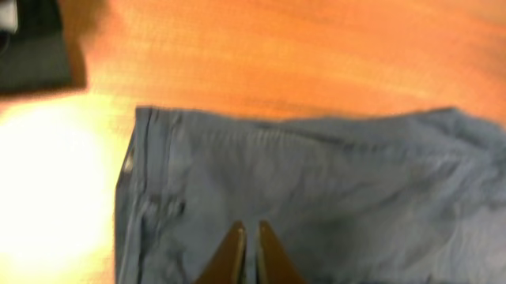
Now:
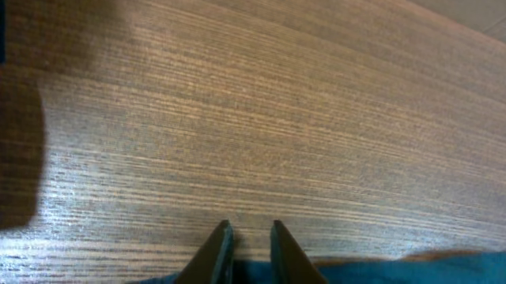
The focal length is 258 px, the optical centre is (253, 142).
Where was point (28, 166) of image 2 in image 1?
[80, 71]
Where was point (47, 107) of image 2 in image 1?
[82, 48]
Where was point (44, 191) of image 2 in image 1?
[87, 80]
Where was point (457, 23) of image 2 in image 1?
out of view
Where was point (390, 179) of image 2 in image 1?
[254, 75]
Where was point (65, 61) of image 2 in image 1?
[85, 27]
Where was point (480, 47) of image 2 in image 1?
out of view
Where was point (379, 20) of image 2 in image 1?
out of view
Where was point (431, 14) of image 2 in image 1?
out of view
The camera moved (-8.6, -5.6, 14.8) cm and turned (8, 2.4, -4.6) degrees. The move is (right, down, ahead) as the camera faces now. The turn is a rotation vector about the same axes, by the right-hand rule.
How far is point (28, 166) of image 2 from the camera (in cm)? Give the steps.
In image 1: (80, 71)
Lens distortion: small
With the camera's turn undone = (80, 71) rotated by (-8, -2.4, 4.6) degrees = (75, 93)
Shift in y = 93 - 166 = -73 px
Pixels from centre = 93 - 142 = -49 px
Depth = (focal length · move down - pixels from centre · move ahead) / shift = (258 · (-5.6) - (-49) · 14.8) / (-73) = (-1444.8 - (-725.2)) / (-73) = -719.6 / (-73) = 9.9 cm
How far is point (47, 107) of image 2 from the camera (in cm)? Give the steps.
In image 1: (82, 48)
Lens distortion: small
With the camera's turn undone = (82, 48) rotated by (-8, -2.4, 4.6) degrees = (81, 72)
Shift in y = 72 - 107 = -35 px
Pixels from centre = 72 - 142 = -70 px
Depth = (focal length · move down - pixels from centre · move ahead) / shift = (258 · (-5.6) - (-70) · 14.8) / (-35) = (-1444.8 - (-1036)) / (-35) = -408.8 / (-35) = 11.7 cm
